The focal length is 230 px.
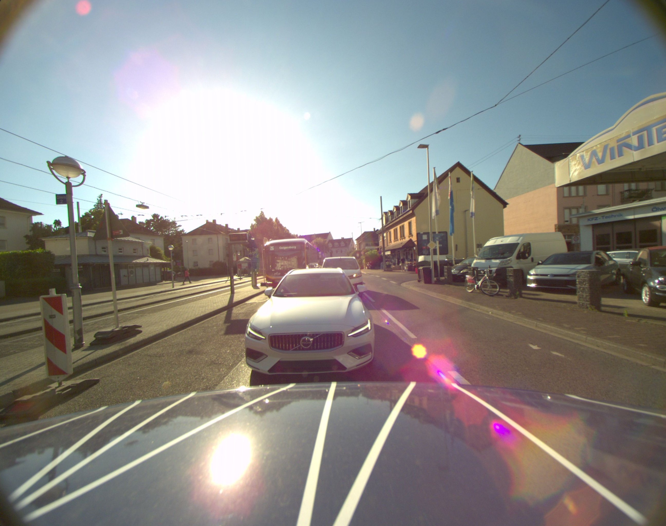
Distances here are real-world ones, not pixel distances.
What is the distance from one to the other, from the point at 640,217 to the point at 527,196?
23.1 m

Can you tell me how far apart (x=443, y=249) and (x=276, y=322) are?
2947 centimetres

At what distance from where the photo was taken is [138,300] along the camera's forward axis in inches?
563

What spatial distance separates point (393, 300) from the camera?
1006 centimetres

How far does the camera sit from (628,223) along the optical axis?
1440cm

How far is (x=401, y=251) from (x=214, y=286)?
25.7 metres

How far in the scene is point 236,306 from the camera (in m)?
9.71

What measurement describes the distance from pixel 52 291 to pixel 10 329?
16251 millimetres

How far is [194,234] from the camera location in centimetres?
5833

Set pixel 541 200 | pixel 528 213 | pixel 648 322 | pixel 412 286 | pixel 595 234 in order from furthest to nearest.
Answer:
pixel 528 213
pixel 541 200
pixel 595 234
pixel 412 286
pixel 648 322

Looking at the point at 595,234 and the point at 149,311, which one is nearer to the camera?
the point at 149,311

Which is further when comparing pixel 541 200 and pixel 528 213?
pixel 528 213

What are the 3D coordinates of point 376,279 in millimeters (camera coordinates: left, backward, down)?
(-3725, -20766, 1219)

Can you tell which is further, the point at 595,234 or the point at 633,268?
the point at 595,234

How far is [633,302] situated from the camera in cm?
701

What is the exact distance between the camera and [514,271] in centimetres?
1012

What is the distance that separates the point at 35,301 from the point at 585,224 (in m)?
39.2

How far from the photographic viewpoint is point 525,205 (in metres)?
33.8

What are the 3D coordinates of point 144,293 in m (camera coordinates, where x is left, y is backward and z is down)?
(14.43, -17.78, 2.09)

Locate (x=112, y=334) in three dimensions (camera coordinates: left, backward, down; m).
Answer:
(5.79, -6.11, 1.79)

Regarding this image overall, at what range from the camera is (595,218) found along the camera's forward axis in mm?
15877

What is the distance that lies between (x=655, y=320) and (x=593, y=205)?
117 ft

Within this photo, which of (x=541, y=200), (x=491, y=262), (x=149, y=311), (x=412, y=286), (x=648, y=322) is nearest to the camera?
(x=648, y=322)
